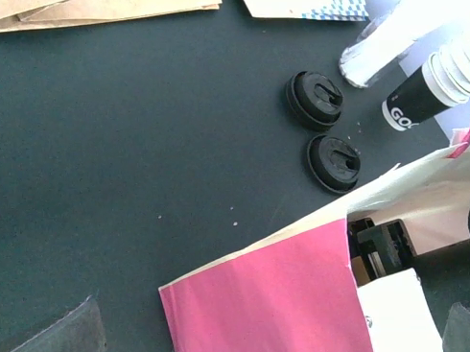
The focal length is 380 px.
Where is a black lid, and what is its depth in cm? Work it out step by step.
Pixel: (334, 162)
Opposite edges: (311, 140), (355, 184)
Size in the image = sqrt((355 - 311)**2 + (184 - 140)**2) = 62 px
Actual size ~ 8.2 cm
Distance from the camera = focal length * actual size / size in the image = 380 * 8.2 / 62 = 50.3 cm
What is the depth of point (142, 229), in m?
0.35
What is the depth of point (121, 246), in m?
0.33
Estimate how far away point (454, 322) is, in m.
0.09
